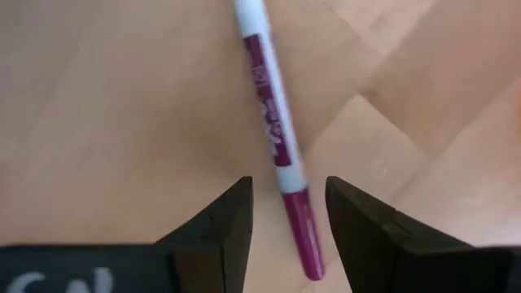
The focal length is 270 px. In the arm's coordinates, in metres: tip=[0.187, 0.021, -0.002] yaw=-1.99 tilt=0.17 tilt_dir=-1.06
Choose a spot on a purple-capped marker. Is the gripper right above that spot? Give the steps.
Purple-capped marker: pixel (273, 146)
Spot straight below the gripper: (286, 189)
Offset right in the picture: about -0.006 m
Offset up in the picture: about 0.018 m
Picture right, in the arm's axes = (cos(yaw), sin(yaw)) = (cos(-1.99), sin(-1.99)) = (-0.407, -0.913)
Picture up, in the arm's axes = (-sin(yaw), cos(yaw)) = (0.913, -0.407)
Move = offset right * picture right + offset up * picture up = -0.006 * (-0.407, -0.913) + 0.018 * (0.913, -0.407) = (0.019, -0.002) m
Goal = tip + move = (0.187, 0.021) + (0.019, -0.002) = (0.206, 0.019) m
Length of the move = sqrt(0.019^2 + (-0.002)^2) = 0.019 m
Lined up (within 0.02 m)? 0.019 < 0.02, so yes
